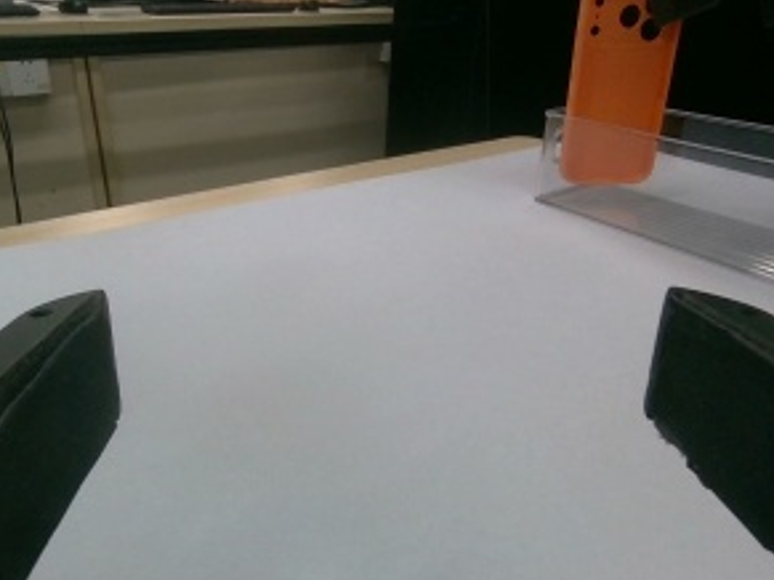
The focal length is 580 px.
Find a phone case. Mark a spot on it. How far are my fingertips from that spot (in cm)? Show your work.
Where the fingertips would meet: pixel (375, 310), depth ~ 11.2 cm
Phone case: pixel (626, 46), depth ~ 43.1 cm
Ahead = object depth - fingertip depth = 43.1 - 11.2 = 31.9 cm
Right of the fingertips ~ 22.0 cm
Down from the fingertips ~ -18.0 cm
Distance = sqrt(ahead**2 + right**2 + down**2) = sqrt(31.9**2 + 22.0**2 + (-18.0)**2) = 42.7 cm
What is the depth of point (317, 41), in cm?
125.9
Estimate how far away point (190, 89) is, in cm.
150.2
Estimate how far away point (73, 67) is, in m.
1.301
